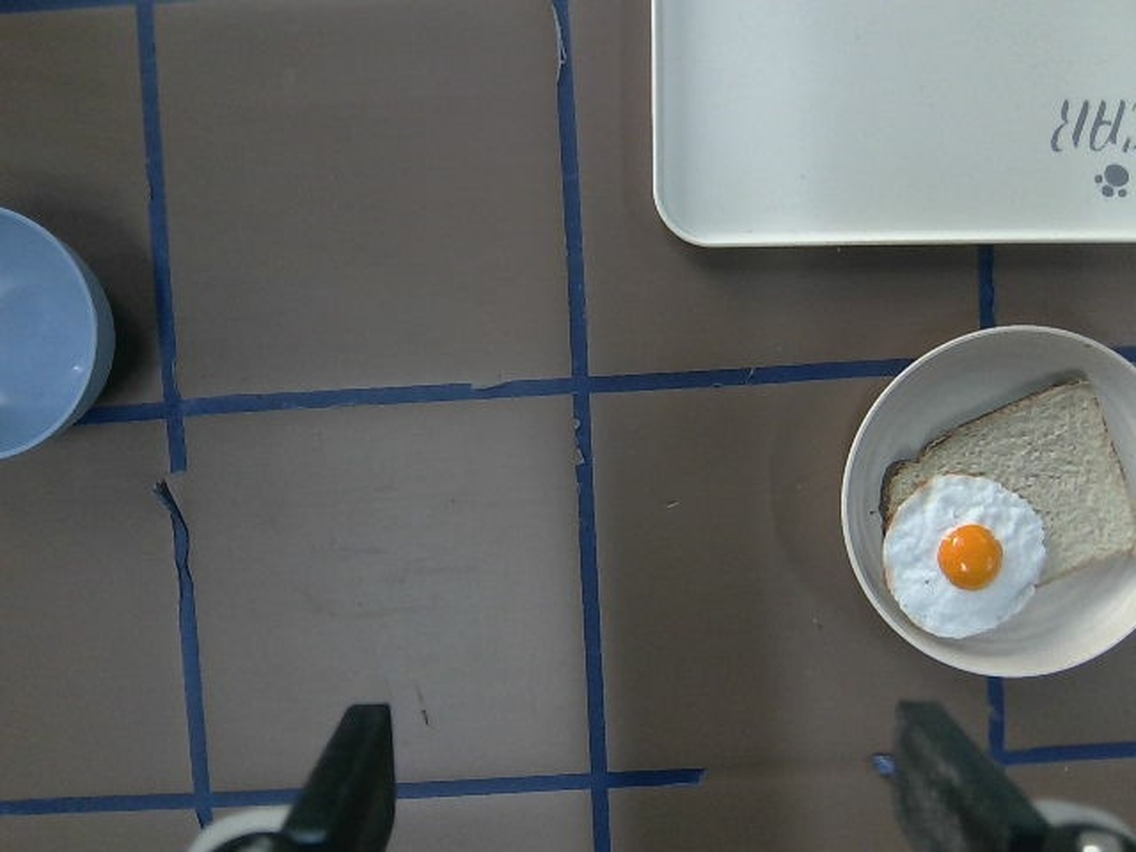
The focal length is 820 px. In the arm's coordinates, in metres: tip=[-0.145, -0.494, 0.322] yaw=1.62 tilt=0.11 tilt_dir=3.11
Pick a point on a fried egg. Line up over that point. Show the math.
Fried egg: at (964, 542)
Spot straight below the gripper: (594, 522)
Offset right in the picture ≈ 0.204 m
Offset up in the picture ≈ -0.012 m
Picture right, in the arm's axes = (cos(yaw), sin(yaw)) = (cos(1.62), sin(1.62)) = (-0.049, 0.999)
Picture up, in the arm's axes = (-sin(yaw), cos(yaw)) = (-0.999, -0.049)
Move = offset right * picture right + offset up * picture up = 0.204 * (-0.049, 0.999) + (-0.012) * (-0.999, -0.049) = (0.002, 0.204) m
Target = tip + move = (-0.145, -0.494) + (0.002, 0.204) = (-0.143, -0.290) m
Length of the move = sqrt(0.002^2 + 0.204^2) = 0.204 m
Lined up before moving (within 0.02 m)? 0.204 >= 0.02, so no
